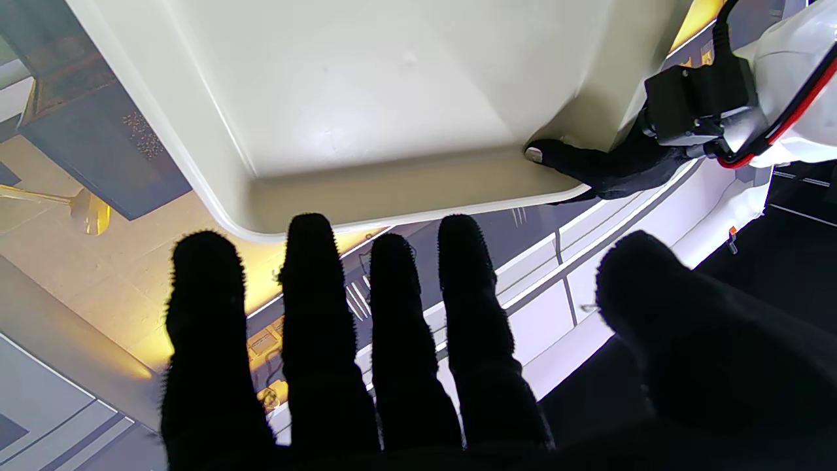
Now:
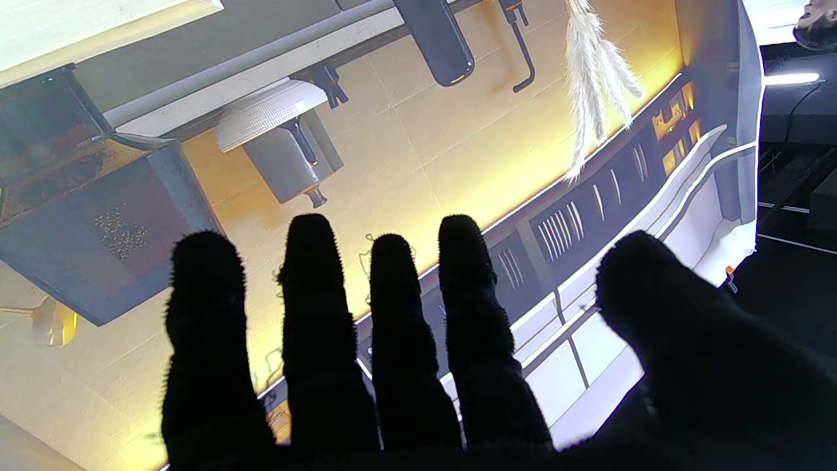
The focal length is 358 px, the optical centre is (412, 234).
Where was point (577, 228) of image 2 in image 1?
hidden
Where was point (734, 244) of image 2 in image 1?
[742, 206]
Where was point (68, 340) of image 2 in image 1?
[102, 230]
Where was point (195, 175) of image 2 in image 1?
hidden
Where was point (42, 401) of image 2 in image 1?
[81, 283]
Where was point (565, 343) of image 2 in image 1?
[559, 281]
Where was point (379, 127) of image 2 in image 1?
hidden
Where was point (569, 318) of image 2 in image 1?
[566, 259]
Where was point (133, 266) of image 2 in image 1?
[159, 167]
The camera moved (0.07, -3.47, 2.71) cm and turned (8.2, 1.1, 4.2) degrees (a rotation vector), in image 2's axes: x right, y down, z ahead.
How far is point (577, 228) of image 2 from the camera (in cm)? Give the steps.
Same point in image 1: hidden, so can't triangulate
Estimated depth ≈ 74.1 cm
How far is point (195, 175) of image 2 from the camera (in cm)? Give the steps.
Same point in image 1: hidden, so can't triangulate
Estimated depth ≈ 42.8 cm
